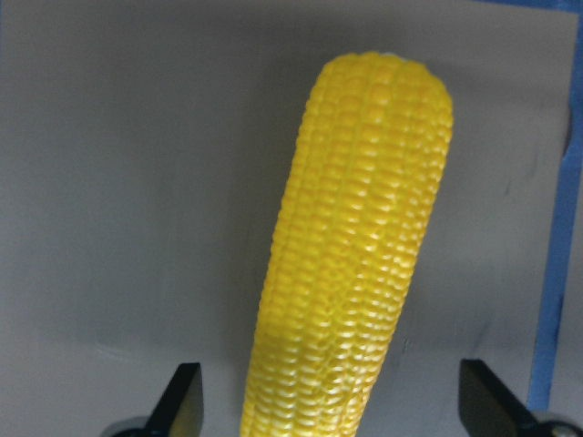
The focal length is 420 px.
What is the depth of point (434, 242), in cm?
17.5
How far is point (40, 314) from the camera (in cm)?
17.0
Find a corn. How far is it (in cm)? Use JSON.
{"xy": [373, 143], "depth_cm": 12.7}
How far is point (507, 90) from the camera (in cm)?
17.2
